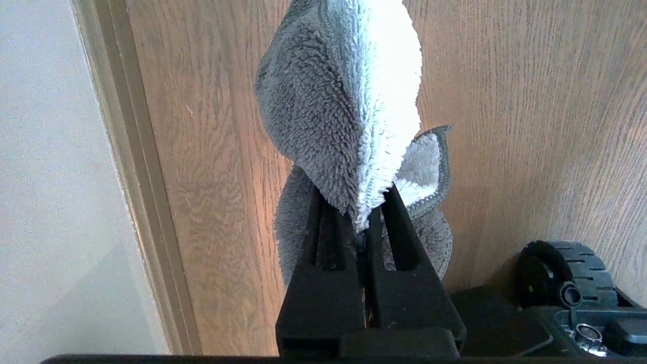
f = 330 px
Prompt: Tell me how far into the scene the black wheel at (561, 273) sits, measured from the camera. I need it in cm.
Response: 43.2

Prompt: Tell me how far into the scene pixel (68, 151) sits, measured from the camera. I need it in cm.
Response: 34.3

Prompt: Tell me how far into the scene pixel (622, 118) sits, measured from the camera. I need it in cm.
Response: 43.4

